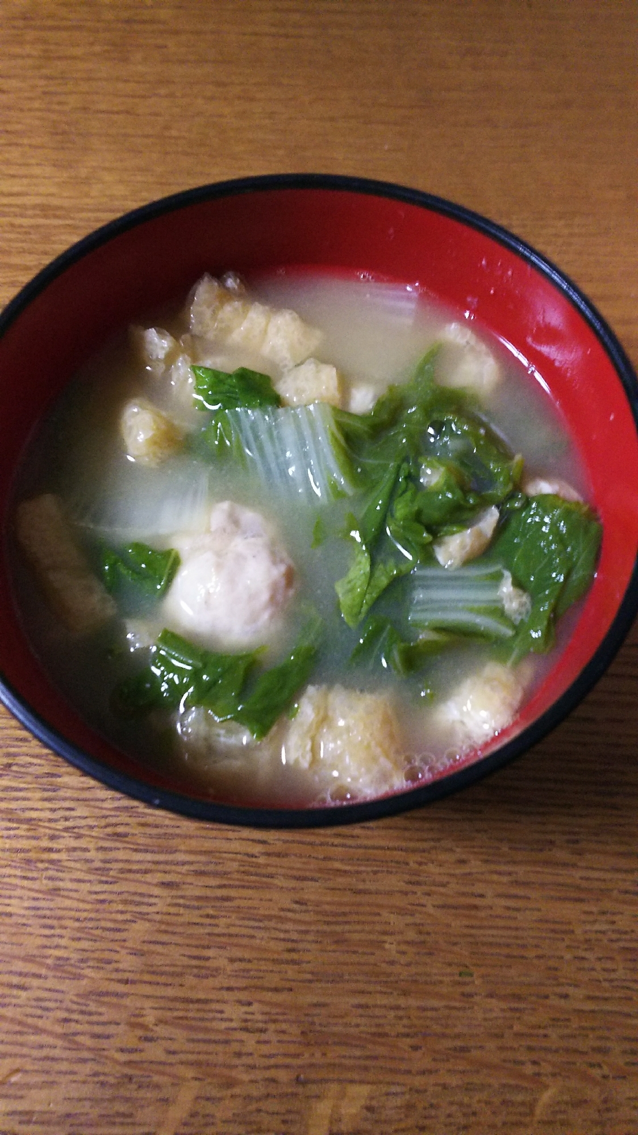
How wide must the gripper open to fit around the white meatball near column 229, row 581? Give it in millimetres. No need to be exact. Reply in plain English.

Approximately 26 millimeters.

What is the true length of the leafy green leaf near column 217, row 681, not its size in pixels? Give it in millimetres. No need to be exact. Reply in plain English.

I'd say 33 millimeters.

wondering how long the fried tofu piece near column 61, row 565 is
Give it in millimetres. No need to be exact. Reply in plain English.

I'd put the fried tofu piece near column 61, row 565 at 26 millimeters.

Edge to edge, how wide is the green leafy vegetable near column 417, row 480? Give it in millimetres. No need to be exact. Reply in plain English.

It's about 30 millimeters across.

